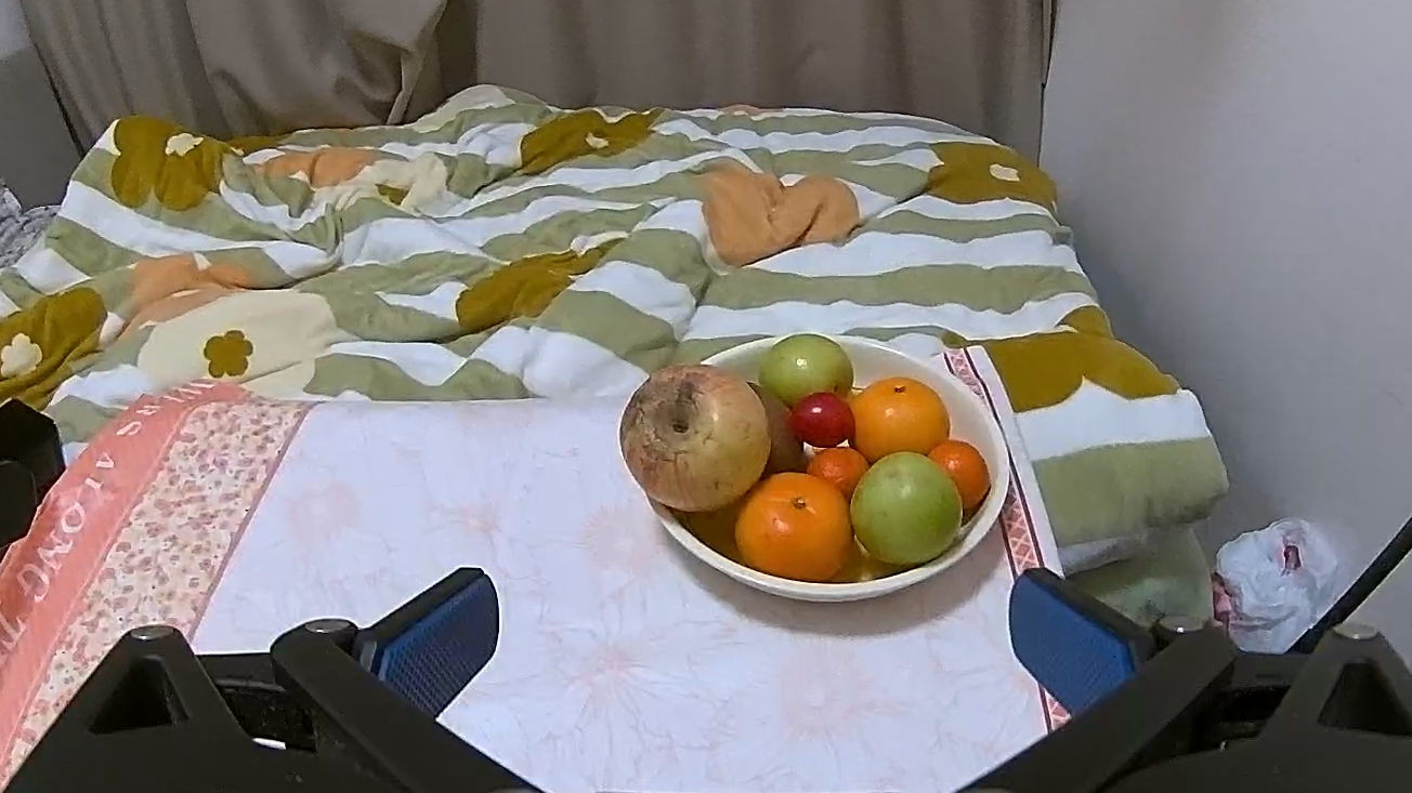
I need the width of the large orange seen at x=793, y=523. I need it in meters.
0.055 m or so.
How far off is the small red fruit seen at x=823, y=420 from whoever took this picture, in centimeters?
Depth: 43.1 cm.
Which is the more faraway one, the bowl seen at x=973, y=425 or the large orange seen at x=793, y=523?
The bowl, it's more distant.
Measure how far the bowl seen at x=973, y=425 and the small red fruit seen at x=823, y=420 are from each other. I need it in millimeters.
Roughly 94 mm in a straight line.
